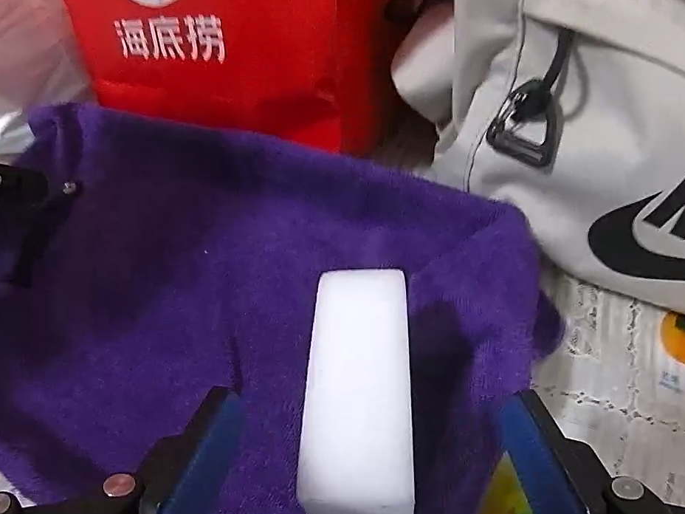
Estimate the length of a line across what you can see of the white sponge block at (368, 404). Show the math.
Physical span ≈ 2.9 cm
Edge pixels: (304, 407), (411, 403)
Span in pixels = sqrt((411 - 304)^2 + (407 - 403)^2) = 107 px
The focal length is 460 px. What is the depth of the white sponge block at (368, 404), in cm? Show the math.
Distance = focal length * physical span / span in pixels = 460 * 2.9 / 107 = 12.5 cm
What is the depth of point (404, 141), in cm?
30.1
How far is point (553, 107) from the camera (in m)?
0.177
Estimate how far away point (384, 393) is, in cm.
12.0
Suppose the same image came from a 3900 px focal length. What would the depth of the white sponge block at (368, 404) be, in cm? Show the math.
Distance = focal length * physical span / span in pixels = 3900 * 2.9 / 107 = 105.7 cm
